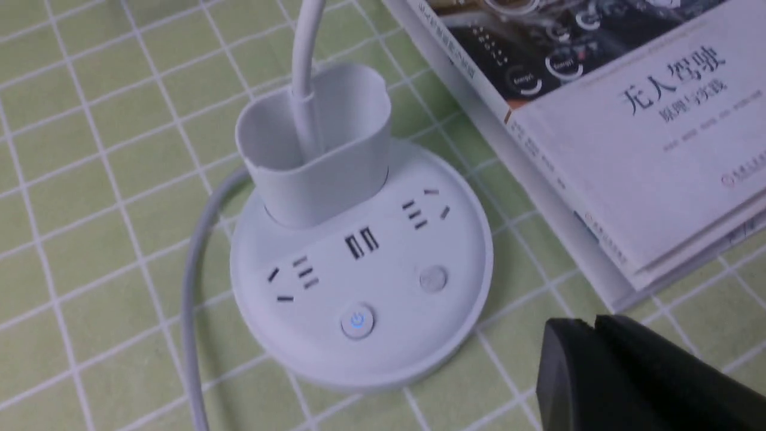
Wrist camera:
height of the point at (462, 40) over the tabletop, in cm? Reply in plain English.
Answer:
Its height is 3.5 centimetres.
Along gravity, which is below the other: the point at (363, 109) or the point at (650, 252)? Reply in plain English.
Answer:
It's the point at (650, 252).
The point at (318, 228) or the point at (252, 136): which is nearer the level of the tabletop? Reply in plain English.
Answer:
It's the point at (318, 228).
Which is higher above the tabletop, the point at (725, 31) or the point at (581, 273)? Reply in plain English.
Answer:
The point at (725, 31) is higher.
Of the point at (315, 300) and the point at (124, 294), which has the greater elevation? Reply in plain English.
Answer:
The point at (315, 300) is higher.
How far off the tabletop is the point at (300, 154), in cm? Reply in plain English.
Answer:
Its height is 4.0 centimetres.
